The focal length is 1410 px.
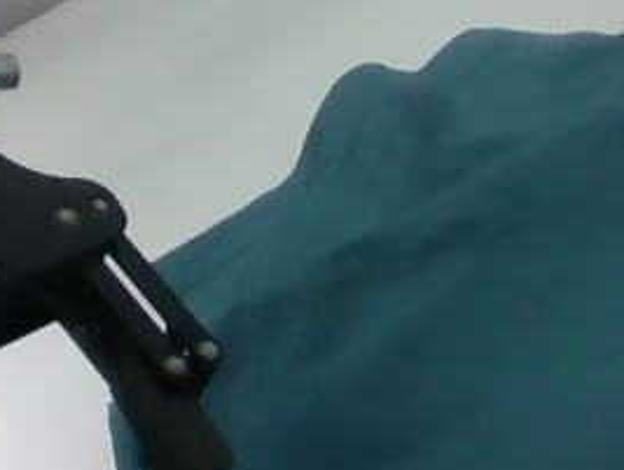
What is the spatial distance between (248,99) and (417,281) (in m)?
0.18

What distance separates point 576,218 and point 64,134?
288 millimetres

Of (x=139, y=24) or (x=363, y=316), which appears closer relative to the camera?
(x=363, y=316)

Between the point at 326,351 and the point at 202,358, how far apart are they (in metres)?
0.13

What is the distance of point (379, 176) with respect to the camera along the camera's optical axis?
1.624ft

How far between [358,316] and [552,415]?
0.257 ft

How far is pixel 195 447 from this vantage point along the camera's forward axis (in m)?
0.30

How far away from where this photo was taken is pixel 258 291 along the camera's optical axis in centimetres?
47.1

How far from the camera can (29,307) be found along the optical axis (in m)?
0.31

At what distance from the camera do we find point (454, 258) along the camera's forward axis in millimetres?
446

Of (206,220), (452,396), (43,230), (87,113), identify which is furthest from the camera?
(87,113)

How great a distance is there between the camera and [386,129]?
0.51m

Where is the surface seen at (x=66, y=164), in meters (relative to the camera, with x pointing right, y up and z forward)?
(-0.107, 0.031, 0.618)

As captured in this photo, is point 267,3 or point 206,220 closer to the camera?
point 206,220

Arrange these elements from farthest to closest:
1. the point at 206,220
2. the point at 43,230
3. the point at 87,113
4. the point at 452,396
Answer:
1. the point at 87,113
2. the point at 206,220
3. the point at 452,396
4. the point at 43,230

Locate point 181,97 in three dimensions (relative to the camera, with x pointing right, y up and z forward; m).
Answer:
(-0.058, 0.061, 0.628)

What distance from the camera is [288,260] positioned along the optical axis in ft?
1.56

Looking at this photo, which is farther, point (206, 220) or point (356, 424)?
point (206, 220)

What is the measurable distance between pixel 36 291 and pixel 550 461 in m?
0.15

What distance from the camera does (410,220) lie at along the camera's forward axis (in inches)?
18.23

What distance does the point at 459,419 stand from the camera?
40.0cm

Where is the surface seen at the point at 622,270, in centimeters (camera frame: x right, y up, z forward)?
(9.2, -1.0, 41.7)

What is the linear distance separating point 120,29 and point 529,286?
0.35 meters
